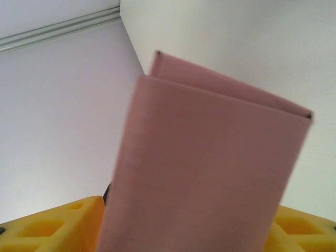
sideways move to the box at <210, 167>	0.4 in right
